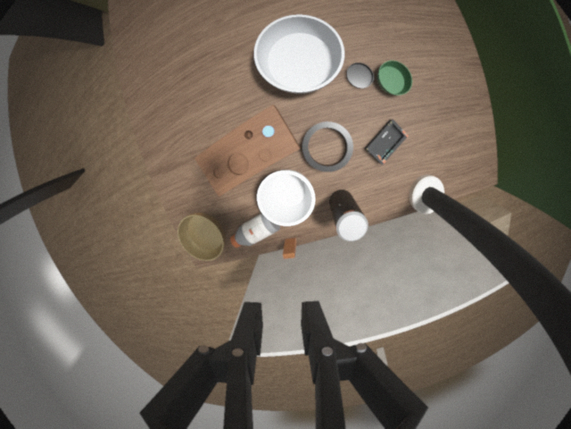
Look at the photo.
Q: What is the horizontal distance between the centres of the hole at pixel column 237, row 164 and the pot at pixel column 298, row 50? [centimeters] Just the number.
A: 24.1
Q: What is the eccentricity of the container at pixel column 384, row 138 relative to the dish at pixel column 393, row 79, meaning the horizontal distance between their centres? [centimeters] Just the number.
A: 13.3
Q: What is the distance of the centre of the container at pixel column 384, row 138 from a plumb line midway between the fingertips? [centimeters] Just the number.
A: 19.5
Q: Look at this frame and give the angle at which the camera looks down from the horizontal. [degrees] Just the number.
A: 67
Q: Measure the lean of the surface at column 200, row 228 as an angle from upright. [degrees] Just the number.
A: 90
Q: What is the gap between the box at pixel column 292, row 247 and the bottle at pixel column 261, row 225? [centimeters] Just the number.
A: 3.7
